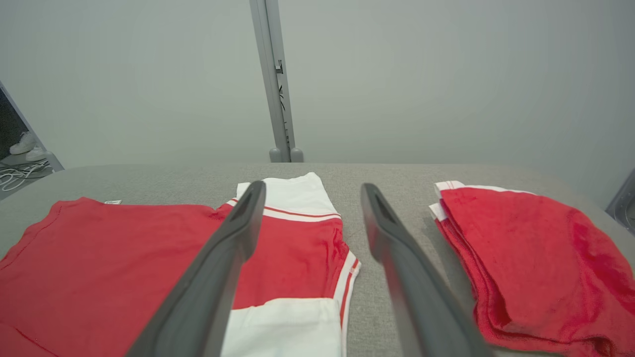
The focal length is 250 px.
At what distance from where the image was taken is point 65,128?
0.866 metres

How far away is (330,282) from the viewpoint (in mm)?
228

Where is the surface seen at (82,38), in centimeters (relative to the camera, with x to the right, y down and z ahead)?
(-67.9, -39.4, 66.6)

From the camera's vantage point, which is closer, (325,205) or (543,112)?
(325,205)

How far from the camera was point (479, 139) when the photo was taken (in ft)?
2.163

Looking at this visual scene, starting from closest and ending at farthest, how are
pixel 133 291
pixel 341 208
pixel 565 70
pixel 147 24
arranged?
pixel 133 291
pixel 341 208
pixel 565 70
pixel 147 24

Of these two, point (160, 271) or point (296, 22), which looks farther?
point (296, 22)

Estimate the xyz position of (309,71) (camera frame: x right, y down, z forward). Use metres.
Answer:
(-0.018, -0.269, 0.630)

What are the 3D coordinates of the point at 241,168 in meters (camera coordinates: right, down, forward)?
(-0.143, -0.012, 0.460)

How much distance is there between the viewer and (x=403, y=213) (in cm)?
31.5

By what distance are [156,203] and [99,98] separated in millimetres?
680

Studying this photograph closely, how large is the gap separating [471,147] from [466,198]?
51.8 cm

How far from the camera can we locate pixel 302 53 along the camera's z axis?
23.99 inches

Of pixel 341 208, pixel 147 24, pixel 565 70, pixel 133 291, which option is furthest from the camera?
pixel 147 24

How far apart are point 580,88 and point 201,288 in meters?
0.851

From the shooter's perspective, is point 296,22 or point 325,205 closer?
point 325,205

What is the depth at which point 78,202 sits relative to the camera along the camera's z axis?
384 millimetres

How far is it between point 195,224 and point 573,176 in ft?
3.189

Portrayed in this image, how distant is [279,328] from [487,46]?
68.2 centimetres

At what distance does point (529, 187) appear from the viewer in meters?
0.361

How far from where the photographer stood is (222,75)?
67.2cm

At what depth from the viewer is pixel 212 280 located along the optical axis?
0.211ft

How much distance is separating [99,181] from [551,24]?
3.229 feet
